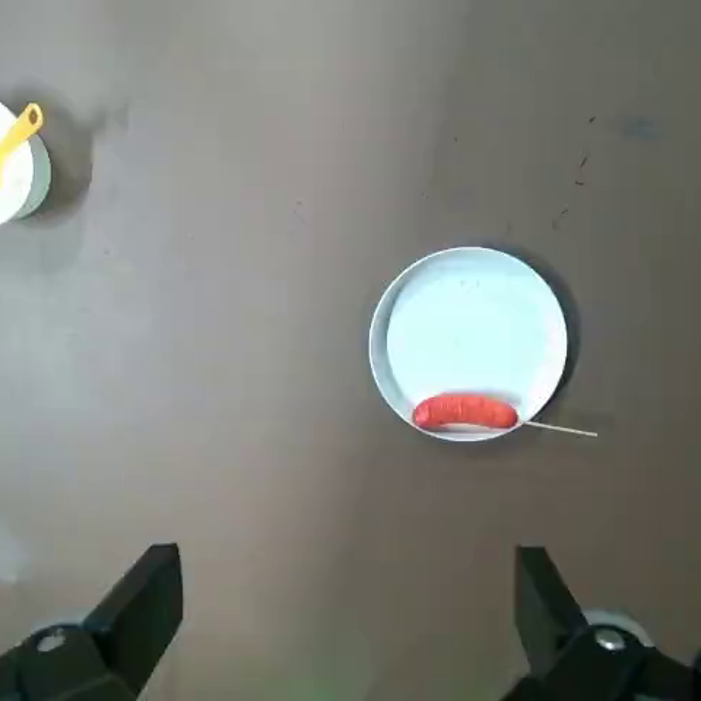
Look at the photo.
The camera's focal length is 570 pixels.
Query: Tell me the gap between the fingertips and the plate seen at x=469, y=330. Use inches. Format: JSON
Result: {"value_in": 15.8}
